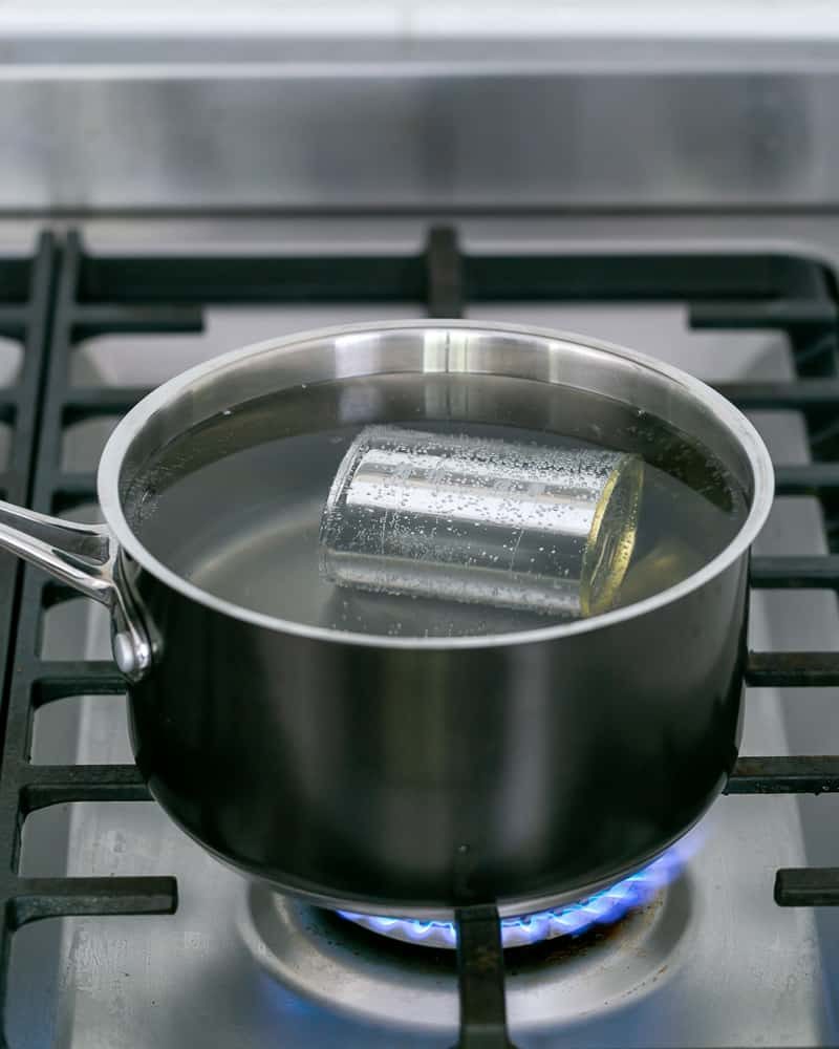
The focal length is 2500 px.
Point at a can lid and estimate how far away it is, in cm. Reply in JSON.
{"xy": [611, 536], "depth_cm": 77.8}
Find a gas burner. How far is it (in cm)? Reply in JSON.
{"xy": [433, 979], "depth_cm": 76.5}
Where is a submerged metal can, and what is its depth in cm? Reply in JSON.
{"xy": [480, 520], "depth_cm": 78.3}
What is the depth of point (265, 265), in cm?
109.6
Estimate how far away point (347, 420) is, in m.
0.837
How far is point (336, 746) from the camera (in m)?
0.697
